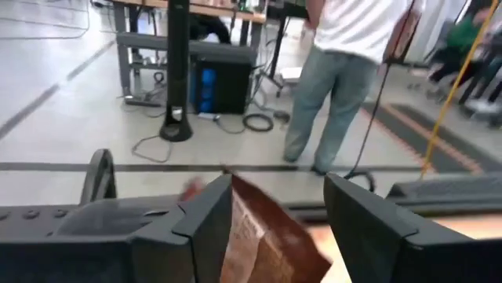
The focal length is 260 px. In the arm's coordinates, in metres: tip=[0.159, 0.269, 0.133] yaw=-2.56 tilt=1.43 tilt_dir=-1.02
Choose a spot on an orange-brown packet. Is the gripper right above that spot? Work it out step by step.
Orange-brown packet: pixel (263, 235)
Spot straight below the gripper: (263, 233)
Gap right in the picture: about 0.001 m
Gap up in the picture: about 0.001 m
Picture right, in the arm's axes = (cos(yaw), sin(yaw)) = (cos(-2.56), sin(-2.56)) = (-0.836, -0.549)
Picture up, in the arm's axes = (-sin(yaw), cos(yaw)) = (0.549, -0.836)
Move = gap right * picture right + gap up * picture up = 0.001 * (-0.836, -0.549) + 0.001 * (0.549, -0.836) = (0.000, -0.001) m
Goal = tip + move = (0.159, 0.269) + (0.000, -0.001) = (0.159, 0.268) m
Distance to move = sqrt(0.000^2 + (-0.001)^2) = 0.001 m
Lined up (within 0.02 m)? 0.001 < 0.02, so yes
